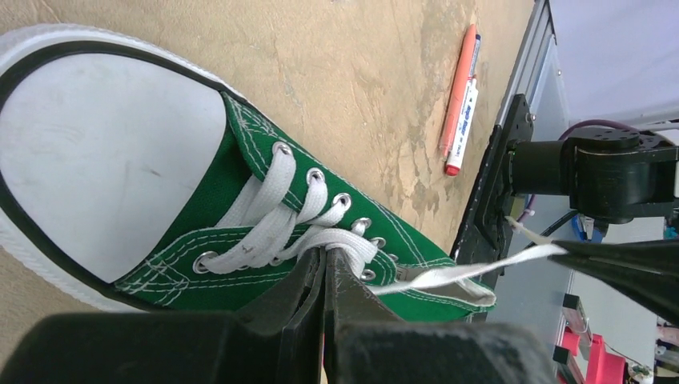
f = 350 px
(1) Does the spot at pixel (570, 187) fall at a range of less than 0.2 m from the camera?
(A) No
(B) Yes
Solution: A
(2) what is distance of the spot at pixel (432, 24) to the camera
(A) 0.293 m
(B) 0.613 m
Solution: A
(3) How much distance lies between the spot at pixel (506, 54) and the spot at pixel (570, 187), point to point?
(A) 0.185 m
(B) 0.278 m
(C) 0.123 m
(D) 0.082 m
Solution: A
(4) Please estimate how far the spot at pixel (600, 98) lies from the spot at pixel (432, 24).
(A) 0.110 m
(B) 0.482 m
(C) 0.230 m
(D) 0.053 m
Solution: B
(5) 0.4 m — is the spot at pixel (574, 301) closer than that to the camera?
(A) Yes
(B) No
Solution: B
(6) How far is the spot at pixel (600, 98) from where the picture was taken?
(A) 1.038 m
(B) 0.597 m
Solution: B
